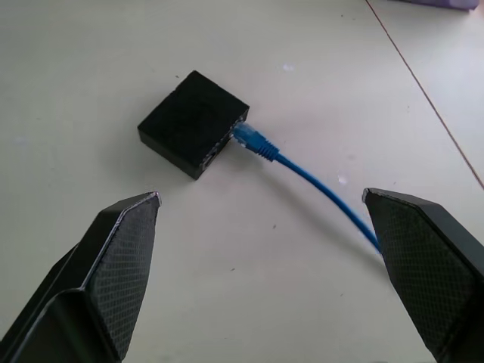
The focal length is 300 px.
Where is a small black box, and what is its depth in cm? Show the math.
Location: (189, 128)
Opposite edges: (164, 156), (219, 88)
Size in the image = √((219 - 164)² + (156 - 88)²) = 87 px
Physical size ≈ 5.5 cm
Distance from the camera = focal length · physical size / size in the image = 300 · 5.5 / 87 = 19.0 cm
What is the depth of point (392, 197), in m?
0.086
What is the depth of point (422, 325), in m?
0.071
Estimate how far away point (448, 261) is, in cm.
6.3
